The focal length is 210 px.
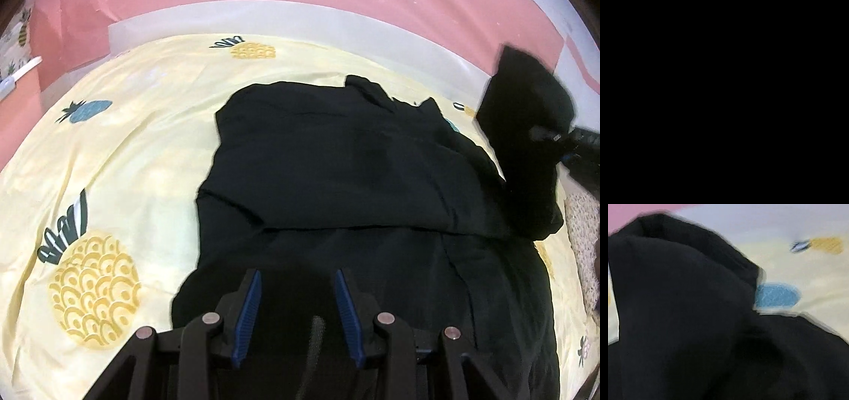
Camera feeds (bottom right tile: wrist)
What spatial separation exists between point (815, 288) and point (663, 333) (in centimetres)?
42.9

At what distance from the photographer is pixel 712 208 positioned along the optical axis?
0.554 meters

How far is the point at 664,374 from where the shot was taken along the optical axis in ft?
0.302

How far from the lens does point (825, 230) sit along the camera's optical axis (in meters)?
0.587

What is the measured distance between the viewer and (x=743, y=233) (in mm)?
601

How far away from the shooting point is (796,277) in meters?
0.491

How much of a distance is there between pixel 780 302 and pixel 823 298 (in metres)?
0.100

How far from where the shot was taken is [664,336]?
100mm

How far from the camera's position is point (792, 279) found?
488 millimetres

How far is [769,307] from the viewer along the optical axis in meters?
0.434

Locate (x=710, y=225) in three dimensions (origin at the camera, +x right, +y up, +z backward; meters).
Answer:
(-0.041, 0.226, -0.582)

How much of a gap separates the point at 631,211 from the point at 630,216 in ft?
0.049

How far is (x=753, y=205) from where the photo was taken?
1.812 ft

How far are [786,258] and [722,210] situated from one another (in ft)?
0.710

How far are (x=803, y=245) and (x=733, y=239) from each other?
0.702 feet

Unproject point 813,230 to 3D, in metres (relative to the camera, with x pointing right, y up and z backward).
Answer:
(0.279, 0.229, -0.591)

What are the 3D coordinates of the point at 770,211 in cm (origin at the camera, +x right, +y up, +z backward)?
(13.6, 26.5, -56.1)

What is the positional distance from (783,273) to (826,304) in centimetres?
13.9
